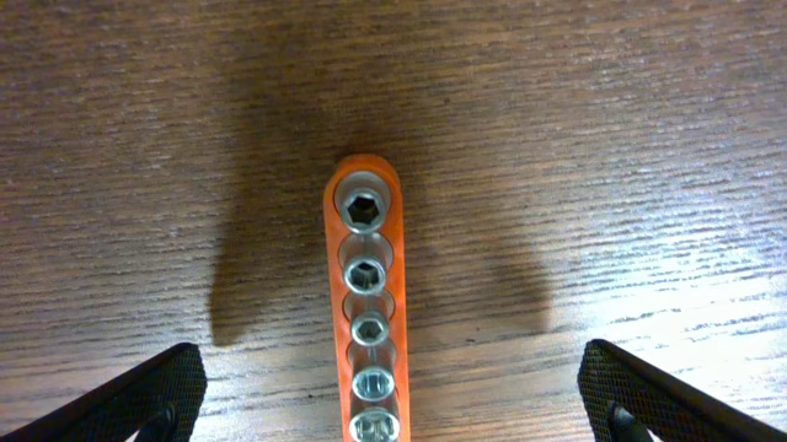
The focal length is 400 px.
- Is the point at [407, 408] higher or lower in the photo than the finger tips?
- Lower.
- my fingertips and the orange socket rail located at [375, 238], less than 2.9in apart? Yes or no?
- Yes.
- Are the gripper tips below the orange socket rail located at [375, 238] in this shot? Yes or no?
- Yes.
